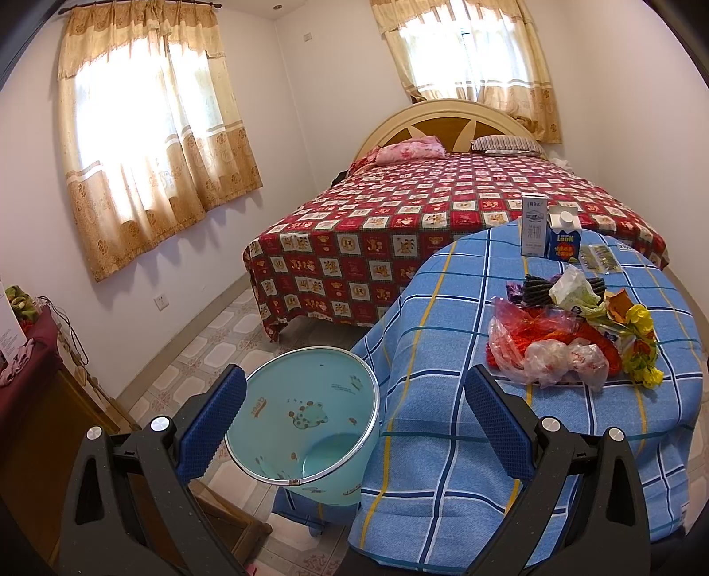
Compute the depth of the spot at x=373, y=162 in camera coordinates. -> 2.15 m
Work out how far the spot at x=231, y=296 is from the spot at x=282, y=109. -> 1.94 m
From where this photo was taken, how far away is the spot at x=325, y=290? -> 1.09 m
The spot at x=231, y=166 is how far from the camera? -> 1.76 m
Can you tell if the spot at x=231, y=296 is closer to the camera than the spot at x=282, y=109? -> Yes
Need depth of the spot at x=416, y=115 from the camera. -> 2.16 m
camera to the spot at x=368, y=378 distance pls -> 0.35 m
